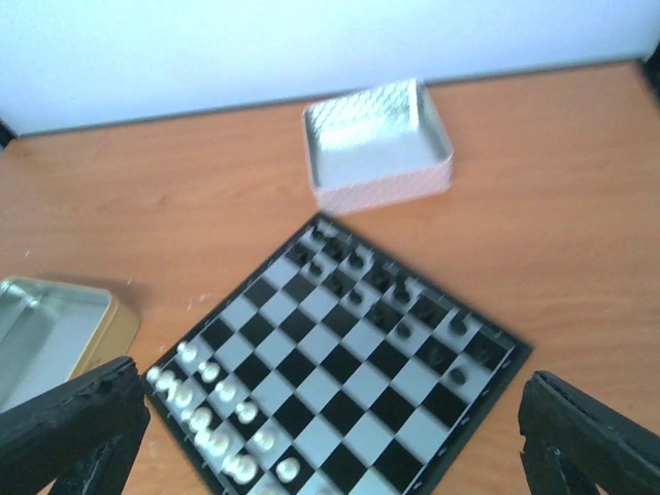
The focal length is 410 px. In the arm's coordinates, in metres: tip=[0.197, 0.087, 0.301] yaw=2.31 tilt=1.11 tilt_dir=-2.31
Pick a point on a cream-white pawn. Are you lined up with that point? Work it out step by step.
Cream-white pawn: at (287, 469)
Going straight down, the gripper lands at: (409, 488)
Gap right in the picture ≈ -0.100 m
Gap up in the picture ≈ 0.014 m
Picture right, in the arm's axes = (cos(yaw), sin(yaw)) = (cos(2.31), sin(2.31)) = (-0.674, 0.739)
Picture up, in the arm's axes = (-sin(yaw), cos(yaw)) = (-0.739, -0.674)
Move = gap right × picture right + gap up × picture up = -0.100 × (-0.674, 0.739) + 0.014 × (-0.739, -0.674) = (0.057, -0.083) m
Target = tip + move = (0.197, 0.087) + (0.057, -0.083) = (0.254, 0.004) m
Length of the move = √(0.057² + (-0.083)²) = 0.101 m
Lined up (within 0.02 m)? 0.101 ≥ 0.02, so no
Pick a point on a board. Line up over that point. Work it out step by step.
Board: at (369, 371)
Going straight down, the gripper lands at: (409, 488)
Gap right in the picture ≈ -0.026 m
Gap up in the picture ≈ 0.095 m
Picture right, in the arm's axes = (cos(yaw), sin(yaw)) = (cos(2.31), sin(2.31)) = (-0.674, 0.739)
Picture up, in the arm's axes = (-sin(yaw), cos(yaw)) = (-0.739, -0.674)
Move = gap right × picture right + gap up × picture up = -0.026 × (-0.674, 0.739) + 0.095 × (-0.739, -0.674) = (-0.053, -0.083) m
Target = tip + move = (0.197, 0.087) + (-0.053, -0.083) = (0.144, 0.004) m
Length of the move = √((-0.053)² + (-0.083)²) = 0.098 m
Lined up to begin with (within 0.02 m)? 0.098 ≥ 0.02, so no
